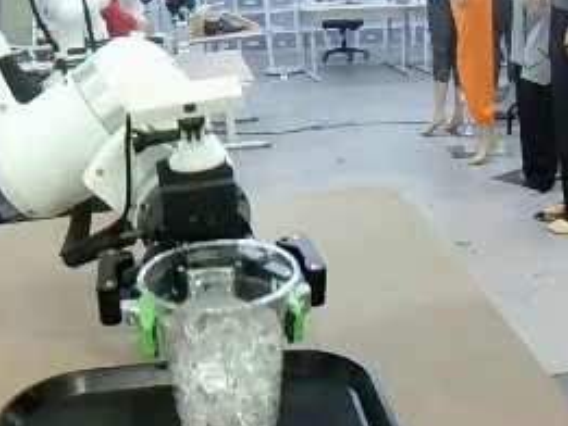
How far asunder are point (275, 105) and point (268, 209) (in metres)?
5.270

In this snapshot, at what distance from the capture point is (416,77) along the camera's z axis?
20.814ft

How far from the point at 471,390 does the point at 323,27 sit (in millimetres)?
5767

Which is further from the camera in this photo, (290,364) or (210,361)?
(290,364)

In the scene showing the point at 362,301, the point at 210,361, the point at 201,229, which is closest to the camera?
the point at 210,361

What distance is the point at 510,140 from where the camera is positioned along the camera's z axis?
182.69 inches

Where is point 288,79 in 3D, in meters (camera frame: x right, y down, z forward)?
(0.043, -1.049, 6.165)

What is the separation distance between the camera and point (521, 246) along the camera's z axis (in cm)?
315.0

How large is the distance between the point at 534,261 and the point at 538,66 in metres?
1.063

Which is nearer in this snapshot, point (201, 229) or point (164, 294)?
point (164, 294)

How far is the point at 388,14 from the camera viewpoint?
6.089m

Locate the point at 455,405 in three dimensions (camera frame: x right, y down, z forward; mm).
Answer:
(111, 121, 489)

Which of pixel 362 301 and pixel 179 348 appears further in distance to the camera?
pixel 362 301

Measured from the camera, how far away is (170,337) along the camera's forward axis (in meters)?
0.428

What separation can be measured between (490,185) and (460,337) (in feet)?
11.415

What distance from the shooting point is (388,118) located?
17.889 ft

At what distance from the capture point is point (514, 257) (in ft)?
10.048

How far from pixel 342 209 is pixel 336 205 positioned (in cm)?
1.6

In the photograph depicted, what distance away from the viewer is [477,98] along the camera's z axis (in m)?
4.380

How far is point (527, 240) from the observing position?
3.205m

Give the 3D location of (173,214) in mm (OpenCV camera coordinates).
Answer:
(-71, 0, 508)

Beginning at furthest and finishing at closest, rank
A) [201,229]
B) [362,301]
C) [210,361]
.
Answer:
[362,301] → [201,229] → [210,361]

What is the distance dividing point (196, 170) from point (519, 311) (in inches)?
90.61
